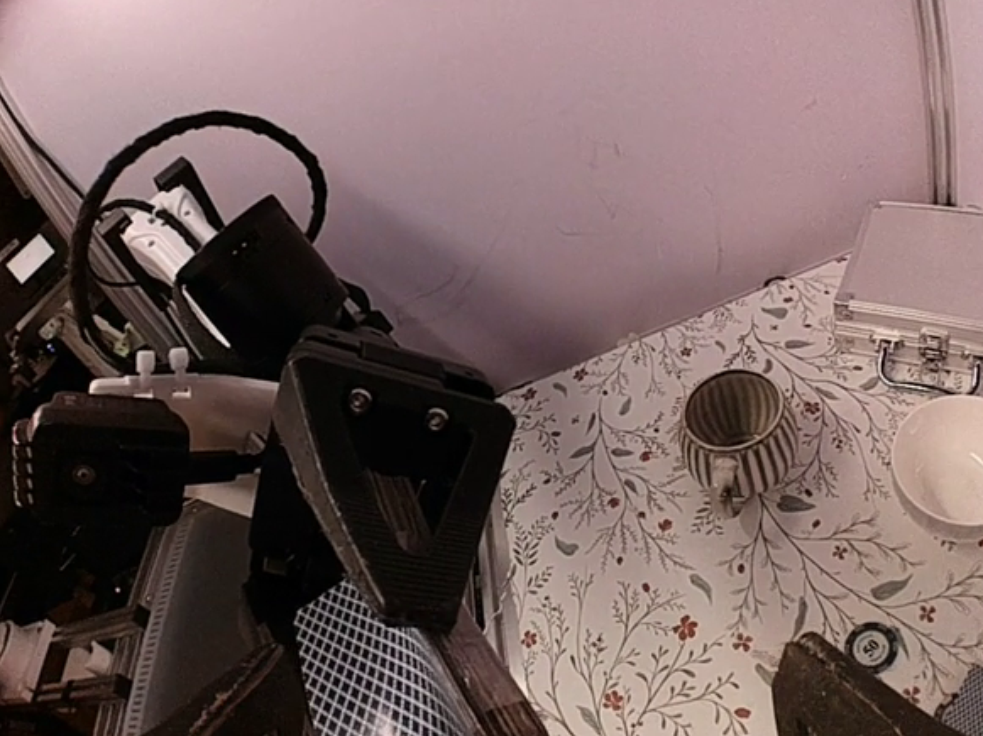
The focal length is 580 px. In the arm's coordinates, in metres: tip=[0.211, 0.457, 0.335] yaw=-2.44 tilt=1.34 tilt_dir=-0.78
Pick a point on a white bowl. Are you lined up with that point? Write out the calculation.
White bowl: at (965, 455)
Where the gripper would land, going straight down: (538, 679)
Offset right in the image ≈ 0.251 m
Offset up in the image ≈ 0.201 m
Image right, in the arm's axes = (cos(yaw), sin(yaw)) = (cos(-2.44), sin(-2.44)) = (-0.764, -0.645)
Image up, in the arm's axes = (-sin(yaw), cos(yaw)) = (0.645, -0.764)
Move = offset right × image right + offset up × image up = 0.251 × (-0.764, -0.645) + 0.201 × (0.645, -0.764) = (-0.062, -0.315) m
Goal = tip + move = (0.211, 0.457) + (-0.062, -0.315) = (0.149, 0.142) m
Length of the move = √((-0.062)² + (-0.315)²) = 0.321 m
Lined up (within 0.02 m)? 0.321 ≥ 0.02, so no
